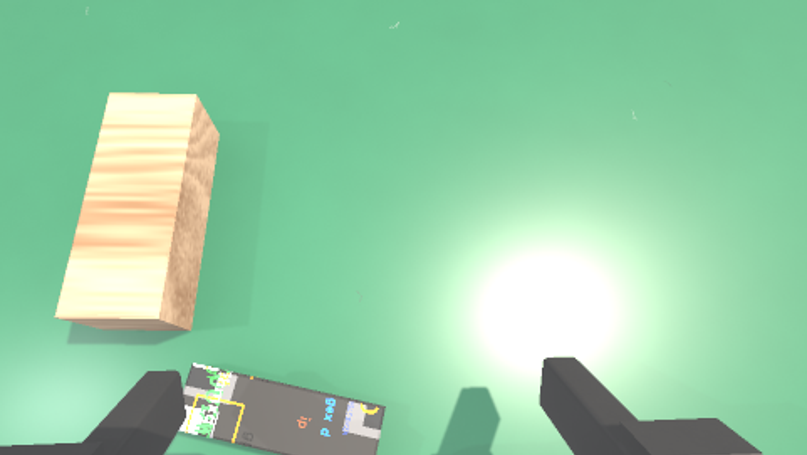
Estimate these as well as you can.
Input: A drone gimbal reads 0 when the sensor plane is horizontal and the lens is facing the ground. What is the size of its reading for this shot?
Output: 23 deg
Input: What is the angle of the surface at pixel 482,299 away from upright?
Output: 90 deg
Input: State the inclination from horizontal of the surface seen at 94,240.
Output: 0 deg
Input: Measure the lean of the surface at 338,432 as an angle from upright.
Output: 90 deg
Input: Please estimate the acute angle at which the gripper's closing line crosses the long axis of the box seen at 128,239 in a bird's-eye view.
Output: 87 deg
